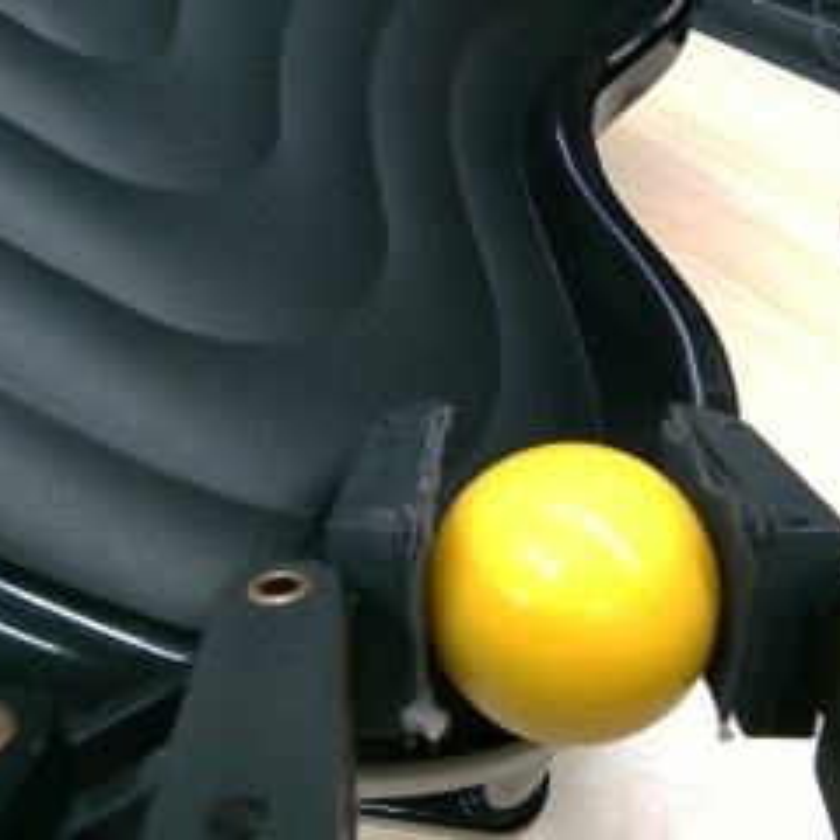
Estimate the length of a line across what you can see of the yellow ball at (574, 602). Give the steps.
True size ≈ 3.2 cm
Edges: (574, 446), (574, 743)
Size in pixels = 743 − 446 = 297 px
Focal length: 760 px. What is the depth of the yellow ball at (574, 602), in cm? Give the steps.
Distance = focal length × true size ÷ size in pixels = 760 × 3.2 ÷ 297 = 8.2 cm
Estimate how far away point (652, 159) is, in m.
0.344
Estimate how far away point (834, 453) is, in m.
0.258
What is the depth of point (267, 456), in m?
0.109
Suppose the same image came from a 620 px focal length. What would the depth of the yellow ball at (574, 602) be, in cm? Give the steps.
Distance = focal length × true size ÷ size in pixels = 620 × 3.2 ÷ 297 = 6.7 cm
